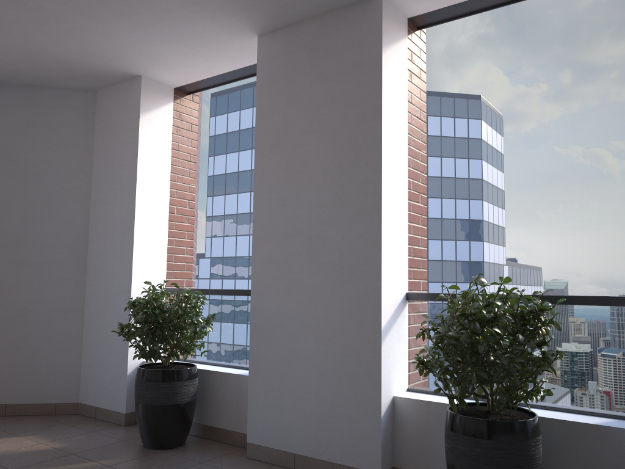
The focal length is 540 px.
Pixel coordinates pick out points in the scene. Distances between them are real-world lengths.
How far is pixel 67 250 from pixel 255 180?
2136 mm

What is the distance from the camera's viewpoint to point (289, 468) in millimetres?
3367

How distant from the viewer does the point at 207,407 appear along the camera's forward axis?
4024mm

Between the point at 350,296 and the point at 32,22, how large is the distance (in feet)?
9.38

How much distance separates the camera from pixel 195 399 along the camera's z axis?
3.86 metres

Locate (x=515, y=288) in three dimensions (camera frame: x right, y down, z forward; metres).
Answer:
(0.92, 0.25, 2.47)

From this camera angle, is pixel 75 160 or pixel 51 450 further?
pixel 75 160

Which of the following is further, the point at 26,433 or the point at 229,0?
the point at 26,433

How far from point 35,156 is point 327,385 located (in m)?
3.41

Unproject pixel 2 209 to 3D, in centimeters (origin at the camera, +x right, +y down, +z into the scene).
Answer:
(-272, -22, 475)

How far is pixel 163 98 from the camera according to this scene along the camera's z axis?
4.79m

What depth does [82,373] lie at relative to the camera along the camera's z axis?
15.5 ft

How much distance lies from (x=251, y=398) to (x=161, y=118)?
2.58 metres

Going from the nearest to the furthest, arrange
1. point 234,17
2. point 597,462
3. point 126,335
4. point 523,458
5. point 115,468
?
1. point 523,458
2. point 597,462
3. point 115,468
4. point 234,17
5. point 126,335

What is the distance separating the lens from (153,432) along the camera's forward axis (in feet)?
12.1

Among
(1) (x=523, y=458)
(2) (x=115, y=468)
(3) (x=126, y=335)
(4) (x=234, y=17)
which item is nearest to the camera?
(1) (x=523, y=458)

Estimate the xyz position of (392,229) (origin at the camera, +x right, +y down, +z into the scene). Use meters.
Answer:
(0.48, -0.03, 3.26)

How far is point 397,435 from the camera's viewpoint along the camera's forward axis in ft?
10.3

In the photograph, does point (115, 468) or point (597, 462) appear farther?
point (115, 468)

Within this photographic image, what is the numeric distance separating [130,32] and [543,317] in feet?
10.7

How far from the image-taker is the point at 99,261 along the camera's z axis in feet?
15.5

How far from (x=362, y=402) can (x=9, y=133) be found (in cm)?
391

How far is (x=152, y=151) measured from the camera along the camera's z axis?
4665 millimetres
